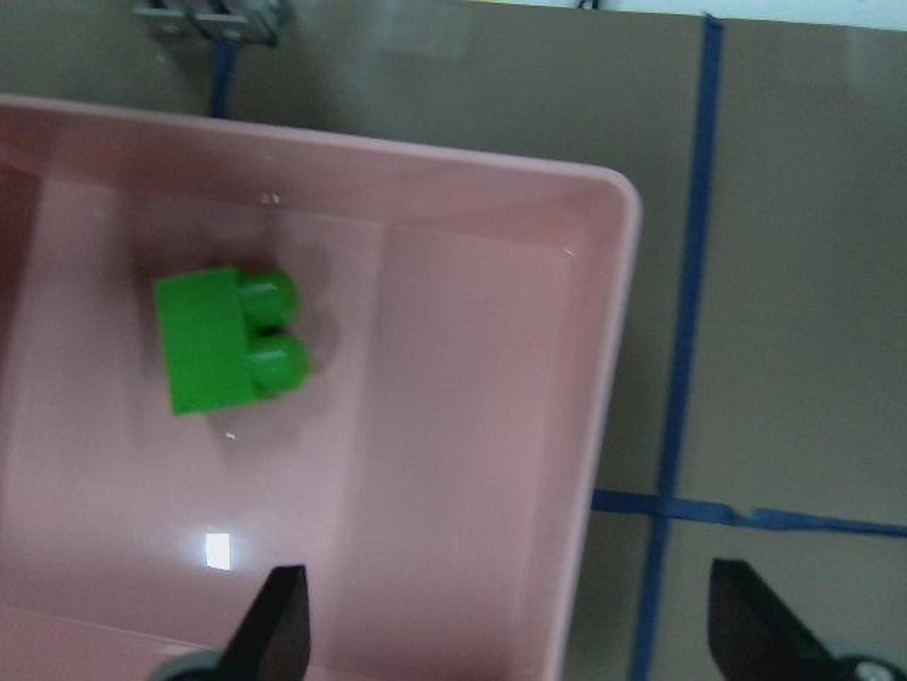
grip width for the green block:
2.0 inches.
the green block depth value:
11.5 inches.
